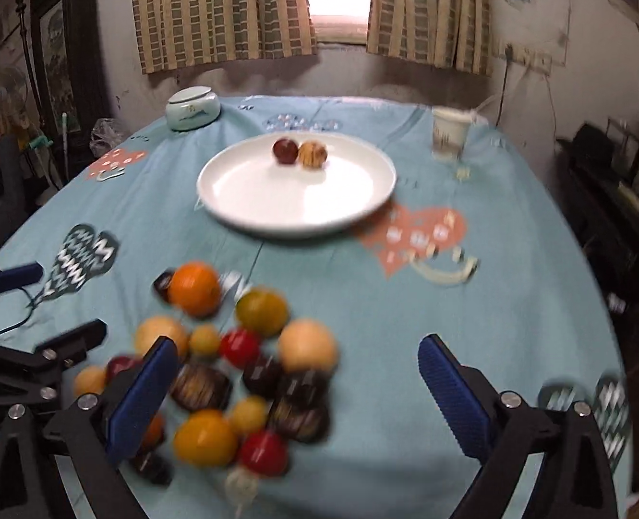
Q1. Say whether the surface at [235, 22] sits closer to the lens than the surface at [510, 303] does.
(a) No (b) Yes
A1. a

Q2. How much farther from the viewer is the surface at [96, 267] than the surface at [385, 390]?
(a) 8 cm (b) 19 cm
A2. a

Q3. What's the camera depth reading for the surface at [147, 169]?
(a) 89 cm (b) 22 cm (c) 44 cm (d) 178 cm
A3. c

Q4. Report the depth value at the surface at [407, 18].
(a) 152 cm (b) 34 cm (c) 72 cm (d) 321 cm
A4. c

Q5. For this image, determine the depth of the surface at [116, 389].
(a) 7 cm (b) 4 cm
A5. a

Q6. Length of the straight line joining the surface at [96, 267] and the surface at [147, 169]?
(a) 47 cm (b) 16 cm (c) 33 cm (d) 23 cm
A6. d

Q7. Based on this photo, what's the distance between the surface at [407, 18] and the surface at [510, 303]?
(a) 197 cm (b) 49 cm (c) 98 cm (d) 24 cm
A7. c

